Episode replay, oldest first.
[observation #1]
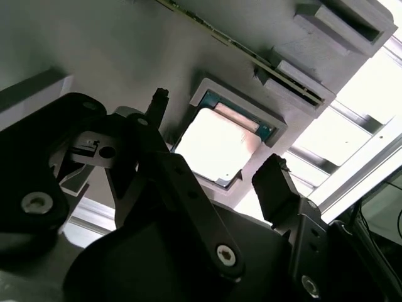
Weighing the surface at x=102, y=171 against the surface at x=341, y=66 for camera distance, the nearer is the surface at x=341, y=66.
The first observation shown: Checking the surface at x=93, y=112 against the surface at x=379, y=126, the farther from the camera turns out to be the surface at x=379, y=126.
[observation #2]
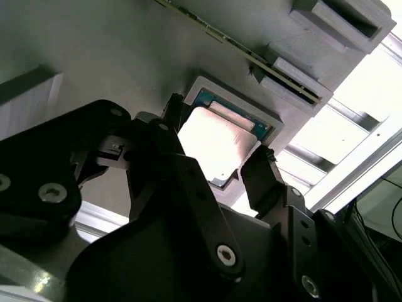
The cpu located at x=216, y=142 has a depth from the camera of six inches.
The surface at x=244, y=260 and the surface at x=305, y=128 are five inches apart.
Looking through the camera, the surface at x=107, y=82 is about six inches away.
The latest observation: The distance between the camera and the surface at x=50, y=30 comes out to five inches.
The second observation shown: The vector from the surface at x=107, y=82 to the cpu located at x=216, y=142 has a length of three inches.
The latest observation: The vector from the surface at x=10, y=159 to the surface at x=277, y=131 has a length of five inches.
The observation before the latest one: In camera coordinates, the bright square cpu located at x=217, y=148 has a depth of six inches.
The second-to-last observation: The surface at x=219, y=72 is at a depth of six inches.
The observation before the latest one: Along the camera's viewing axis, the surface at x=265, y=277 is three inches out.
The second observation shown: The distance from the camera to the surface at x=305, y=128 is seven inches.
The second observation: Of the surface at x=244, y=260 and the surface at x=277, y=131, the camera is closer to the surface at x=244, y=260.
